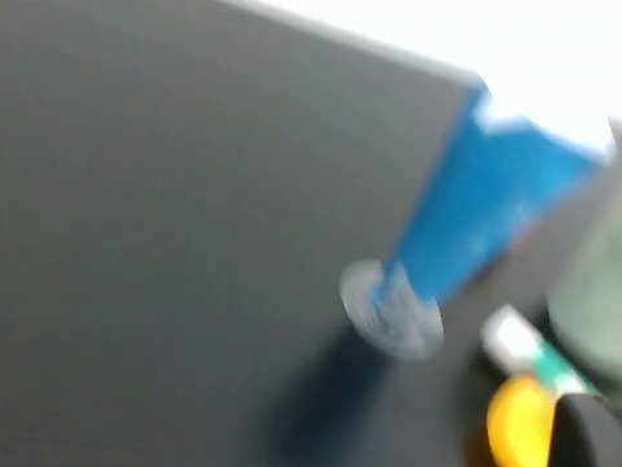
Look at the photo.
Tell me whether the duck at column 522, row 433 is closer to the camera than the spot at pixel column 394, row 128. yes
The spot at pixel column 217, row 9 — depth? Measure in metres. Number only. 0.54
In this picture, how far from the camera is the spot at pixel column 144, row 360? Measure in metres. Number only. 0.29
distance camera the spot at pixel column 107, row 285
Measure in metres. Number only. 0.31
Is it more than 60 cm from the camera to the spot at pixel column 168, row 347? no
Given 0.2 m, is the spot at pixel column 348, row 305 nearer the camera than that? no
